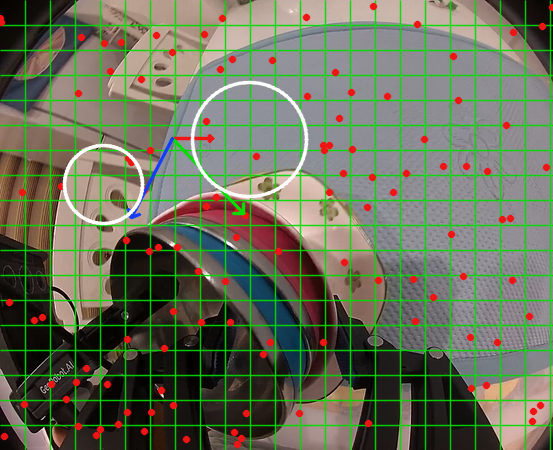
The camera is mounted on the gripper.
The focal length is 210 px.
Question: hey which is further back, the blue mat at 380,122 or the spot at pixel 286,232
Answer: Comparing the spot at pixel 286,232 and the blue mat at 380,122, the more distant object is the blue mat at 380,122.

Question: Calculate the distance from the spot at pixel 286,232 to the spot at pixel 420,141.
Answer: The spot at pixel 286,232 and the spot at pixel 420,141 sit about 175 millimeters from each other.

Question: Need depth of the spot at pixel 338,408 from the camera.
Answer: The scene depth at the spot at pixel 338,408 is 167 millimeters.

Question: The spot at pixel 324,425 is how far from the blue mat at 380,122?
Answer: A straight line from the blue mat at 380,122 to the spot at pixel 324,425 would be 333 millimeters long.

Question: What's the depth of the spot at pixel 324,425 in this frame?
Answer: From the lens, the spot at pixel 324,425 is about 172 millimeters away.

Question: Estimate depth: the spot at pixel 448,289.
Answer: In camera coordinates, the spot at pixel 448,289 has a depth of 137 millimeters.

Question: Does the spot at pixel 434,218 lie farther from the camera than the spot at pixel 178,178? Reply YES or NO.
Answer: NO.

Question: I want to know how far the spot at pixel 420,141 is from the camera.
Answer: The camera is separated from the spot at pixel 420,141 by 155 millimeters.

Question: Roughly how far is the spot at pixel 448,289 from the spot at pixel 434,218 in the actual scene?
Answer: The 3D distance between the spot at pixel 448,289 and the spot at pixel 434,218 comes to 64 millimeters.

